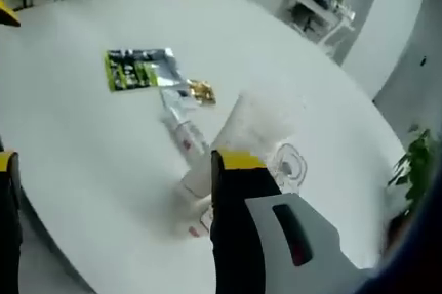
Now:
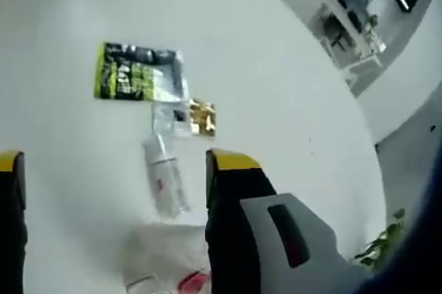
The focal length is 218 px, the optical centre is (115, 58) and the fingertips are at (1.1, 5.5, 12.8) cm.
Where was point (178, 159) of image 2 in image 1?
[194, 122]
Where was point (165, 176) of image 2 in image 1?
[187, 136]
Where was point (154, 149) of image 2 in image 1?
[171, 120]
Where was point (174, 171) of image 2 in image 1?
[194, 130]
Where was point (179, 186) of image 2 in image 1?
[202, 140]
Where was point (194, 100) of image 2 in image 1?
[191, 81]
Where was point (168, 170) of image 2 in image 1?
[187, 130]
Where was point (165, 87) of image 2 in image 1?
[164, 75]
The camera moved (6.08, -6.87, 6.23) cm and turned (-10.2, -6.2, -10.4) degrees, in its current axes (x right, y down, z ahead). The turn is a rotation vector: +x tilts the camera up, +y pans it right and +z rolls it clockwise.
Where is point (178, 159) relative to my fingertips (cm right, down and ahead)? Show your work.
Same point in image 1: (194, 122)
Lens distortion: large, but it has little effect on this depth
Corrected for the turn = (194, 122) rotated by (10.2, 6.2, 10.4) degrees = (208, 99)
Shift in y = 99 - 159 = -60 px
Pixels from centre = 99 - 58 = 41 px
Depth = (focal length * move down - pixels from centre * move ahead) / shift = (218 * (-6.87) - 41 * 6.23) / (-60) = (-1497.66 - 255.43) / (-60) = -1753.09 / (-60) = 29.2 cm
Right of the camera ≈ 9.6 cm
Down from the camera ≈ 15.1 cm
Offset = (right, down, depth) - fingertips = (9.6, 15.1, 29.2) - (1.1, 5.5, 12.8) = (8.5, 9.6, 16.4) cm
Between the fingers? no
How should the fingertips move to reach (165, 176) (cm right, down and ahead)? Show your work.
Same point in image 1: (187, 136)
Lens distortion: too large to triangulate
Estimated depth ≈ 24.4 cm
Right of the camera ≈ 6.4 cm
Down from the camera ≈ 15.1 cm
Offset = (right, down, depth) - fingertips = (6.4, 15.1, 24.4) - (1.1, 5.5, 12.8) = (5.3, 9.6, 11.6) cm
Between the fingers? no
